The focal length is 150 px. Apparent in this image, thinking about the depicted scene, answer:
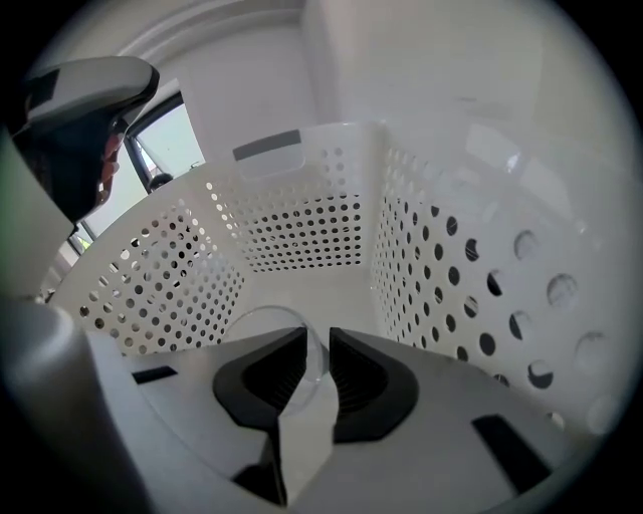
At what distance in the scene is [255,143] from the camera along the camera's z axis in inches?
5.49

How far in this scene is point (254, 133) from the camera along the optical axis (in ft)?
3.263

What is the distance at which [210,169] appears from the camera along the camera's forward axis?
159 millimetres

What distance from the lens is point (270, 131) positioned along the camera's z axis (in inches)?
40.23

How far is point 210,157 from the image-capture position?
3.277 feet

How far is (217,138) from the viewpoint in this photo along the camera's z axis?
92.0 cm
